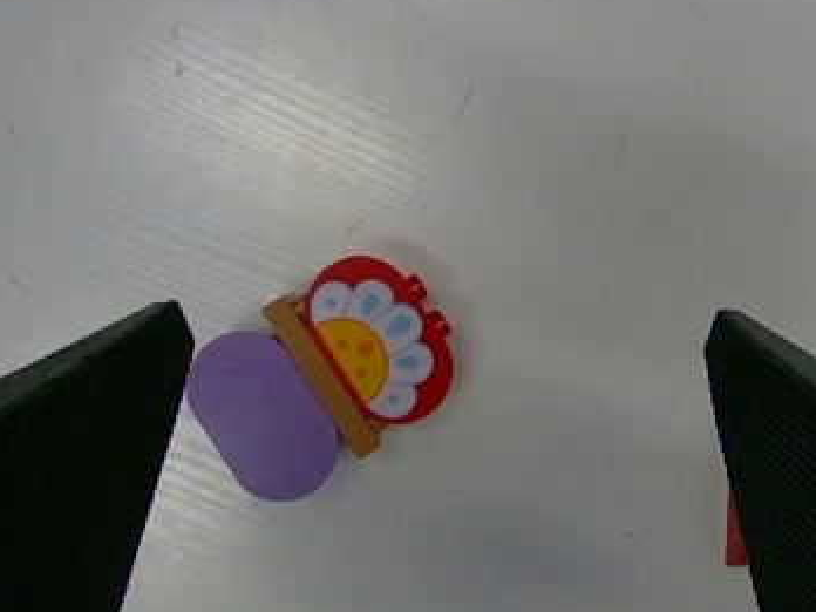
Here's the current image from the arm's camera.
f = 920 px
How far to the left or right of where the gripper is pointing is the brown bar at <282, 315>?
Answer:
left by 6 centimetres
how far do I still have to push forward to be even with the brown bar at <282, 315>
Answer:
~10 centimetres
